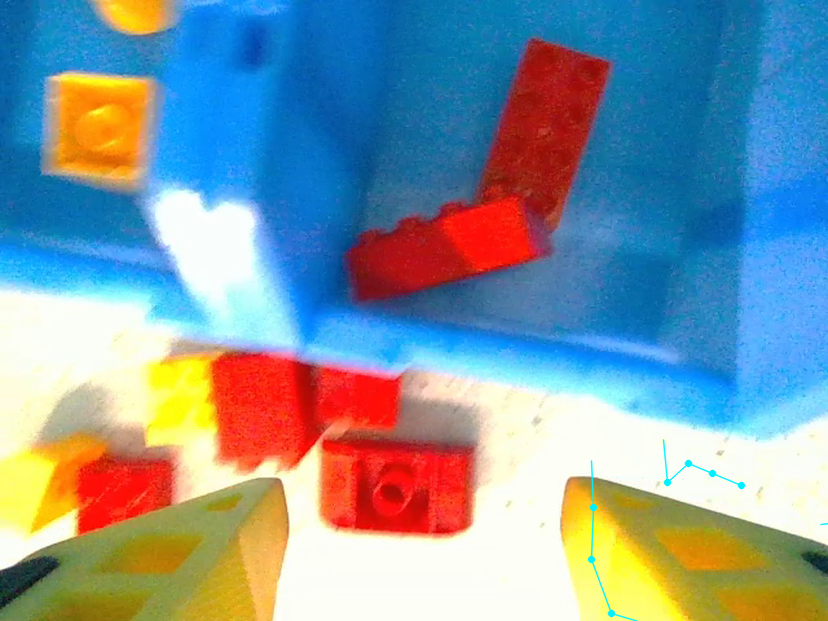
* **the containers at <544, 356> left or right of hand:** right
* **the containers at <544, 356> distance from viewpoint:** 0.152 metres
